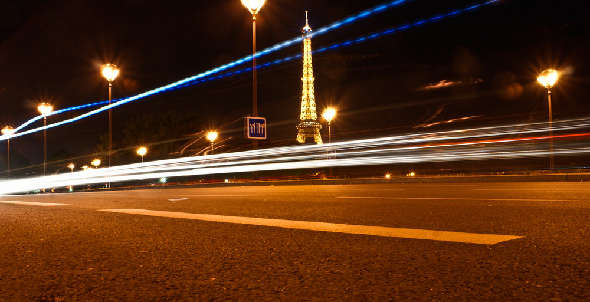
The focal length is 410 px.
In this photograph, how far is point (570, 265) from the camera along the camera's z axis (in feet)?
8.27

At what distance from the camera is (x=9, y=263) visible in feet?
9.96

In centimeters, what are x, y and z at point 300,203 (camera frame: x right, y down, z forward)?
(9, 96, 744)

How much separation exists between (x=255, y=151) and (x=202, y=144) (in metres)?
36.0

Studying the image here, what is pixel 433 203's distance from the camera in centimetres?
687

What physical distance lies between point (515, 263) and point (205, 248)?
2.31 m

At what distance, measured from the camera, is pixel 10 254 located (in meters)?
3.38

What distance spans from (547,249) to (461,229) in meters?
1.02

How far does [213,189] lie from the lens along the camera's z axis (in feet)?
54.2

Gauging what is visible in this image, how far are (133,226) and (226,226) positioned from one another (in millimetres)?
1160

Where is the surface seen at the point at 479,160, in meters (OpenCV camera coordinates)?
(13.25, 0.70, 29.45)

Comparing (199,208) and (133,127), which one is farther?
(133,127)

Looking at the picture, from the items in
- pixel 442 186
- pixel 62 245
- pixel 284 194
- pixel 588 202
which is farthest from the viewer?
pixel 442 186

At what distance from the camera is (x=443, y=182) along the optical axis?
18719 mm

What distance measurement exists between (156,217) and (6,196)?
13.1 m

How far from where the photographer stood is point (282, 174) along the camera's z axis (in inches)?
1554

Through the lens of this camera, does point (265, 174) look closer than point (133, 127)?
Yes

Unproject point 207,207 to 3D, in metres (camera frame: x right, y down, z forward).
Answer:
(-1.52, 0.98, 7.16)

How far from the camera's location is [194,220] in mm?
5246

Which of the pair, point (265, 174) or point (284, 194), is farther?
point (265, 174)

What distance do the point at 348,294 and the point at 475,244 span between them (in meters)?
1.60

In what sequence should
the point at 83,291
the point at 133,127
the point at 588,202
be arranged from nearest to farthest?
the point at 83,291 → the point at 588,202 → the point at 133,127

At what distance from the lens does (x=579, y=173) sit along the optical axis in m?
16.9
